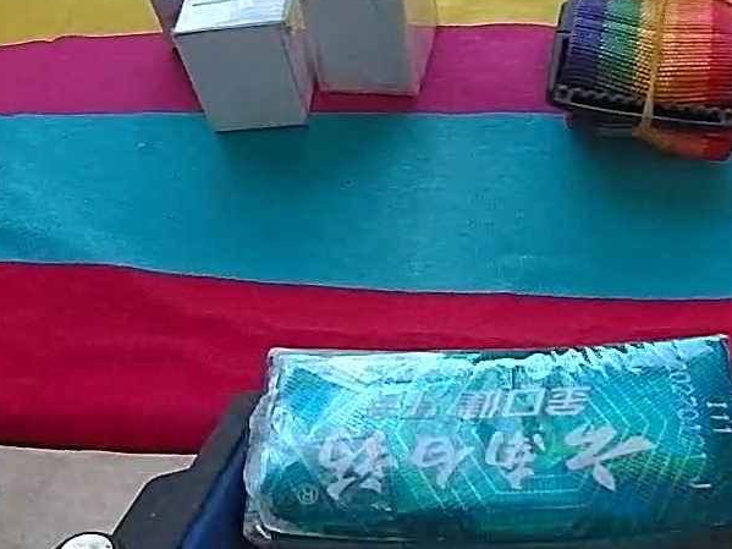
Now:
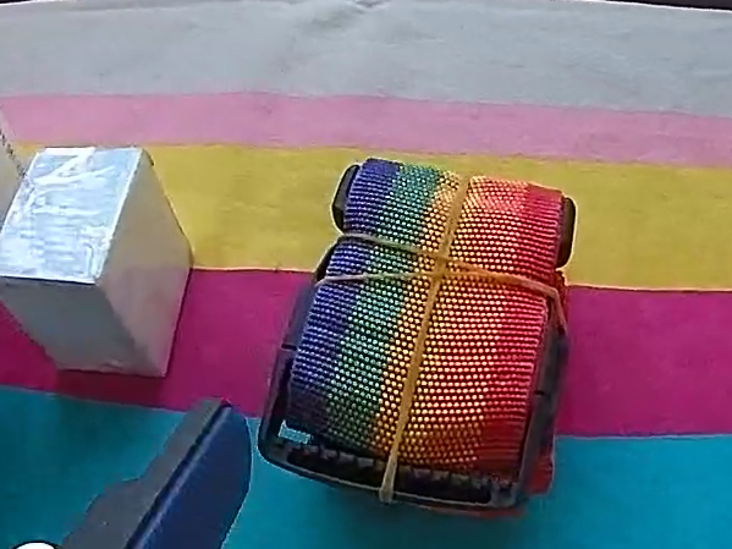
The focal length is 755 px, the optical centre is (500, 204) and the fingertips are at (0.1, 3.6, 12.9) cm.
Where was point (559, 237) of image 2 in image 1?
out of view
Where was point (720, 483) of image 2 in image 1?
out of view
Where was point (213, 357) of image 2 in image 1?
[469, 79]
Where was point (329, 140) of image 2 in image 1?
out of view
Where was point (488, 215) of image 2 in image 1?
out of view
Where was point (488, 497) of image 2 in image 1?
[718, 119]
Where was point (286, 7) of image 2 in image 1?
out of view
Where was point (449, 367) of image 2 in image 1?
[682, 39]
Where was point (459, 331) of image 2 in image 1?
[685, 20]
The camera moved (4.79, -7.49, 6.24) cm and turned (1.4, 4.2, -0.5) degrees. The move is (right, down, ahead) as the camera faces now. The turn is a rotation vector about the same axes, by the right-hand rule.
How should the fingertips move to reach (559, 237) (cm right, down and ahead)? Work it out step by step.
Same point in image 1: out of view, so can't triangulate
Depth ≈ 17.2 cm
Right of the camera = (x - centre x) * depth / focal length = (559 - 500) * 17.2 / 755 = 1.3 cm
Down from the camera = (y - centre y) * depth / focal length = (237 - 204) * 17.2 / 755 = 0.8 cm
From the fingertips = (right, down, depth) - fingertips = (1.3, 0.8, 17.2) - (0.1, 3.6, 12.9) = (1.2, -2.8, 4.3) cm
Between the fingers? no
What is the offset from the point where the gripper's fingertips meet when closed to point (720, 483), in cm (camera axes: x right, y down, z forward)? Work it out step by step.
Same point in image 1: out of view, so can't triangulate
Depth ≈ 16.9 cm
Right of the camera ≈ 5.3 cm
Down from the camera ≈ 6.8 cm
From the fingertips = (right, down, depth) - fingertips = (5.3, 6.8, 16.9) - (0.1, 3.6, 12.9) = (5.2, 3.2, 4.0) cm
Between the fingers? no
